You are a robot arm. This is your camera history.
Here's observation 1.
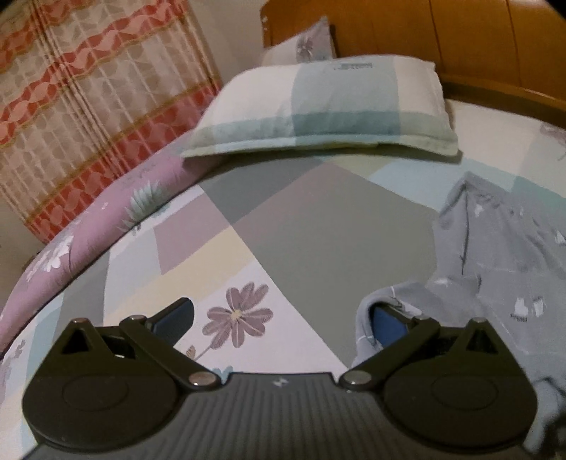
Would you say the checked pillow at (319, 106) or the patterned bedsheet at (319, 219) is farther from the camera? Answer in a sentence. The checked pillow lies farther out.
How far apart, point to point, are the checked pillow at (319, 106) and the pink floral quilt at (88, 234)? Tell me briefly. Around 743 mm, point to point.
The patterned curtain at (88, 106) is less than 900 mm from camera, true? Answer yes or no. No
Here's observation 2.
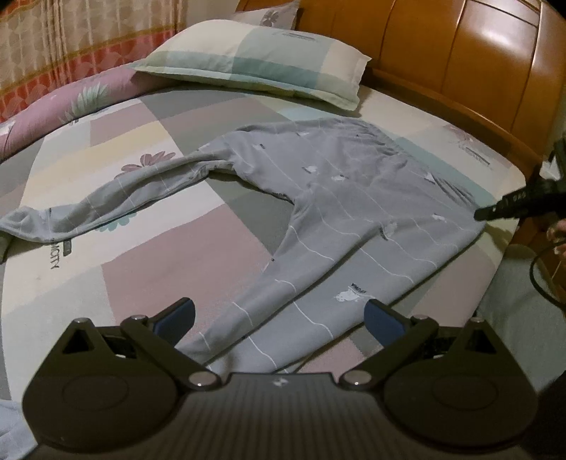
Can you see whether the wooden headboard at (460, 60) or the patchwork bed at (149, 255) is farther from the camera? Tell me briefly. Probably the wooden headboard.
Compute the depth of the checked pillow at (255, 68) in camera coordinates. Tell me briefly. Roughly 584 mm.
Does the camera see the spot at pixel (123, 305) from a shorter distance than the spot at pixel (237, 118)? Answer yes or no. Yes
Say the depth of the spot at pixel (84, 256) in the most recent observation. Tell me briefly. Close to 253 mm.
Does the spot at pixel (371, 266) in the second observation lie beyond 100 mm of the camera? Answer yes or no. Yes
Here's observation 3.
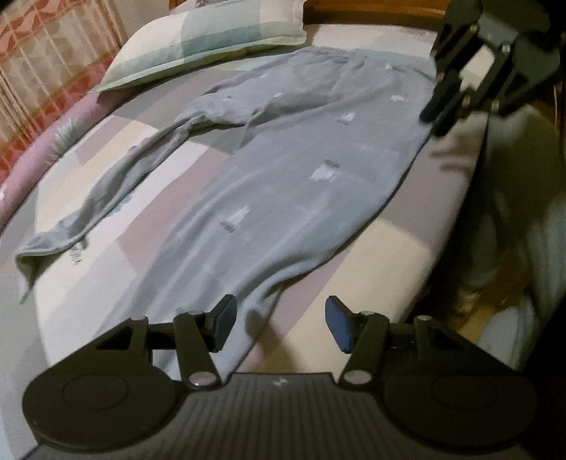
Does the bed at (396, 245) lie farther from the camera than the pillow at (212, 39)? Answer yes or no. No
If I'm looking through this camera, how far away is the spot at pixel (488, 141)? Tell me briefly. About 262 mm from the camera.
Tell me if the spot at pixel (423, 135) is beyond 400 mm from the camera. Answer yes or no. No
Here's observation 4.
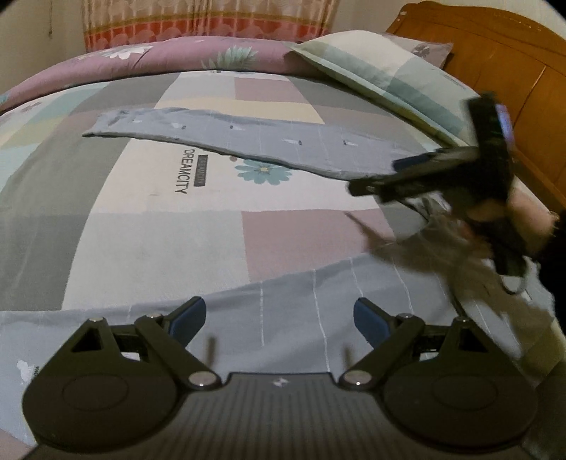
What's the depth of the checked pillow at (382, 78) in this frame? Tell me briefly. Maybe 594 mm.
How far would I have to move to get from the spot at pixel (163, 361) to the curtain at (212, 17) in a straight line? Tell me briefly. 2487 mm or so.
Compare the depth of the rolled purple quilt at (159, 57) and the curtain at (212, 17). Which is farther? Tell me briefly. The curtain, by depth.
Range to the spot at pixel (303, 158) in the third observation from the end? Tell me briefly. Depth: 403 mm.
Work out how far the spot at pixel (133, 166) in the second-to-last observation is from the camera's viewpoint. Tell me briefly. 337 mm or so.
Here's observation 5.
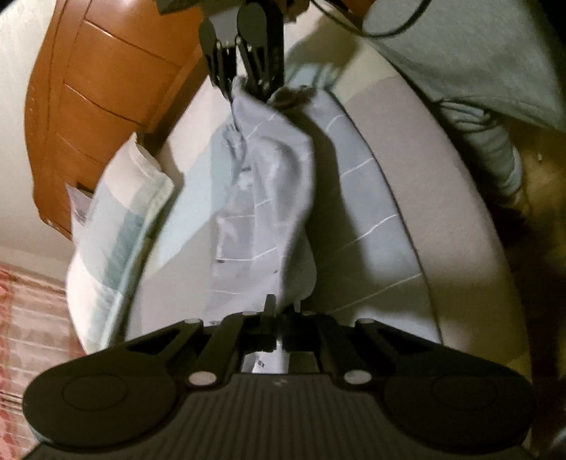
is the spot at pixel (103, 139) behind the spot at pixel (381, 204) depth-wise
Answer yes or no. Yes
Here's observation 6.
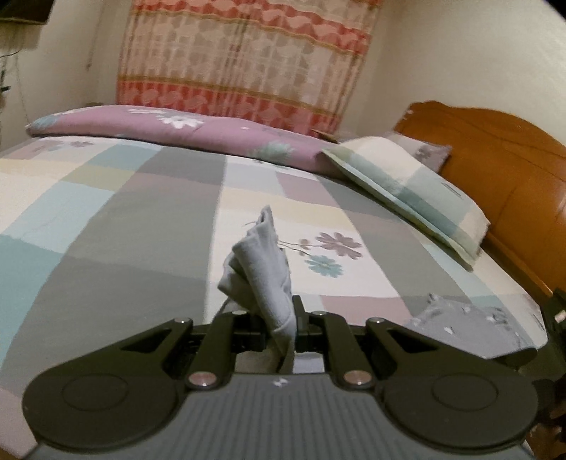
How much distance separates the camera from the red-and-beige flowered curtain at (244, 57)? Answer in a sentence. It's about 1975 mm away.
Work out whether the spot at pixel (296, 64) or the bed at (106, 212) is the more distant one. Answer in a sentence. I'd go with the spot at pixel (296, 64).
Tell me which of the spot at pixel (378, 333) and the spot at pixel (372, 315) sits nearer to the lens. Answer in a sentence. The spot at pixel (378, 333) is the nearer one.
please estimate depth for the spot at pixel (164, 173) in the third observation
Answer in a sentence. I'd say 331 mm.
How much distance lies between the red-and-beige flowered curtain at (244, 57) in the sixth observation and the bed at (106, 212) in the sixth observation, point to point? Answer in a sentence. That's roughly 2235 mm.
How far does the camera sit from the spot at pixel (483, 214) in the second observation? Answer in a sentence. The depth is 281 mm.
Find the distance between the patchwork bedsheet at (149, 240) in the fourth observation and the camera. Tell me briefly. Somewhere near 227 mm.
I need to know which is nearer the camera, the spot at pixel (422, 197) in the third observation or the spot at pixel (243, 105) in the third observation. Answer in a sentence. The spot at pixel (422, 197) in the third observation is closest.
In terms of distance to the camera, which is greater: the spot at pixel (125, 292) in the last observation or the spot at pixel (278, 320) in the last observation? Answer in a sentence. The spot at pixel (125, 292) in the last observation is farther.
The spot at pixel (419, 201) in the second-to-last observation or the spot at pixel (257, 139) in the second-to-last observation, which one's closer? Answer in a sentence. The spot at pixel (419, 201) in the second-to-last observation is closest.
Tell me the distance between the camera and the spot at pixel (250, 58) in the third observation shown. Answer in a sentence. It's 560 mm away.
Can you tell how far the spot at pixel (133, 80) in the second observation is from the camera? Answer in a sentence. The depth is 643 mm.
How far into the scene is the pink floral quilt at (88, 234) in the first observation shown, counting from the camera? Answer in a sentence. It's about 663 mm away.
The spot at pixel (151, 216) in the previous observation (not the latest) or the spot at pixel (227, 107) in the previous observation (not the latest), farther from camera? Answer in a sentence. The spot at pixel (151, 216) in the previous observation (not the latest) is further.
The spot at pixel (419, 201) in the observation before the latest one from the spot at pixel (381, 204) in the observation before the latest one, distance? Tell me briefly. About 27 mm.
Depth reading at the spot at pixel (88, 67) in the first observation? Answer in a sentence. The depth is 1369 mm.
